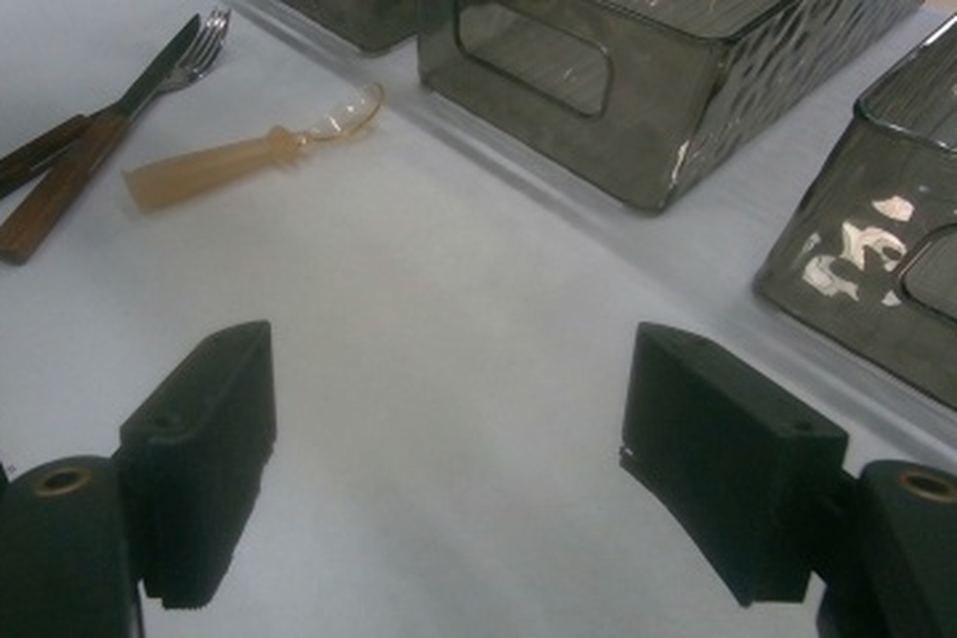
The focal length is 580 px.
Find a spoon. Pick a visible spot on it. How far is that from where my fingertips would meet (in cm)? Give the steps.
Where the fingertips would meet: at (443, 353), depth ≈ 11.2 cm
Spoon: at (248, 152), depth ≈ 27.1 cm
Ahead = object depth − fingertip depth = 27.1 − 11.2 = 15.9 cm
Right of the fingertips ≈ -7.9 cm
Down from the fingertips ≈ -8.5 cm
Straight-line distance = √(ahead² + right² + down²) = √(15.9² + (-7.9)² + (-8.5)²) = 19.7 cm
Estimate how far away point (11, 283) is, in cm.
24.4
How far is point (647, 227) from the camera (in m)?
0.239
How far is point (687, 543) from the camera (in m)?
0.166
